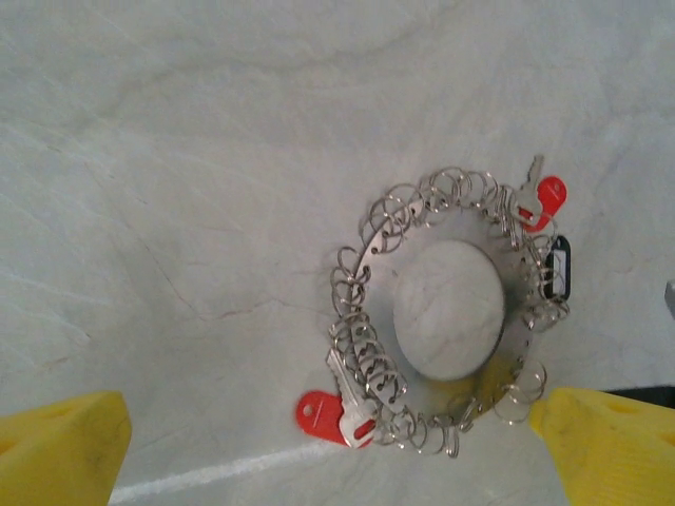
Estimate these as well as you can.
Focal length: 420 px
If the hand keeps moving straight where it points, how far until the fingertips are level with the black tag, in cm? No need to be exact. Answer in a sentence.
The fingertips would draw even with the black tag after a forward move of 19 cm.
is the black tag left of the jaws
Return a boolean.
False
Should the TCP slide left or right to align with the keys? Answer in a sentence.
The keys are positioned to the gripper's right.
What's the camera depth reading for the keys, in cm? No need to be exact. Answer in a sentence.
The camera's distance to the keys comes out to 22 cm.
